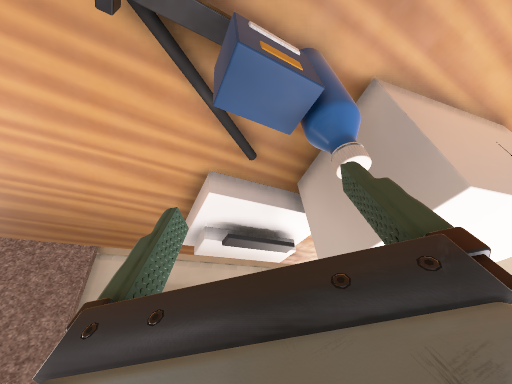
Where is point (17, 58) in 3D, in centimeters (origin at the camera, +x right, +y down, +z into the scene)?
(-29.9, -16.7, 28.1)

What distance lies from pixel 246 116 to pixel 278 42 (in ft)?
0.267

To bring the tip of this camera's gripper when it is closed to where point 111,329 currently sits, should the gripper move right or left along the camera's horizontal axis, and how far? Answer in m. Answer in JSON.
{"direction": "left", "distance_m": 0.042}

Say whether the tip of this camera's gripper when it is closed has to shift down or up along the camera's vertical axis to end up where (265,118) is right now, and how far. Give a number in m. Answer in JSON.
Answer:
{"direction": "up", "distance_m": 0.080}

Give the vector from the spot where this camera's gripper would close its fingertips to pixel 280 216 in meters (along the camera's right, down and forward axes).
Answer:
(0.056, 0.054, 0.378)

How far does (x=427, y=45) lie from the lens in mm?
317

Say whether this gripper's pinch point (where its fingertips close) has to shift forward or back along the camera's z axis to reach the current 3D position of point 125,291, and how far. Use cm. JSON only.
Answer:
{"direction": "back", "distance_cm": 5.9}

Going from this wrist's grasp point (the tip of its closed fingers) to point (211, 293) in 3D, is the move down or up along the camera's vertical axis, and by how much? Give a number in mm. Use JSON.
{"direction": "down", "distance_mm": 24}

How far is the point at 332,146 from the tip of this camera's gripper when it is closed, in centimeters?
10.8

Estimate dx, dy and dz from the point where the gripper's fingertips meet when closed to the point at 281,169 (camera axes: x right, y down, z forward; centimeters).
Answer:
(5.4, -5.4, 33.8)

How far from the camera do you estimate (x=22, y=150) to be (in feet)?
1.269

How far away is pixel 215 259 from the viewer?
8.670 feet

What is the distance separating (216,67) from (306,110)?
0.358 feet

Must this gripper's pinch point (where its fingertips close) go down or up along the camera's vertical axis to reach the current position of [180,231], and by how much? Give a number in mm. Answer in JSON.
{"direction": "down", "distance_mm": 22}

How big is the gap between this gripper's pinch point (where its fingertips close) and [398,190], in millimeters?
81

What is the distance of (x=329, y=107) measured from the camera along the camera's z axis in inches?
8.64

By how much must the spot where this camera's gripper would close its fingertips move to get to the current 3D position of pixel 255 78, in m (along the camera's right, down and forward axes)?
(-0.003, -0.104, 0.043)

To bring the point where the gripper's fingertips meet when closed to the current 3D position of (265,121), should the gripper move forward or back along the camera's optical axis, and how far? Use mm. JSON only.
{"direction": "forward", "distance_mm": 79}

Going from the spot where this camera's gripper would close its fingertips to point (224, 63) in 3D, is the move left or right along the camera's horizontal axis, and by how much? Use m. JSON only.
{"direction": "left", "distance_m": 0.031}

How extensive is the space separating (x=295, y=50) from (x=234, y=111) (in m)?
0.094
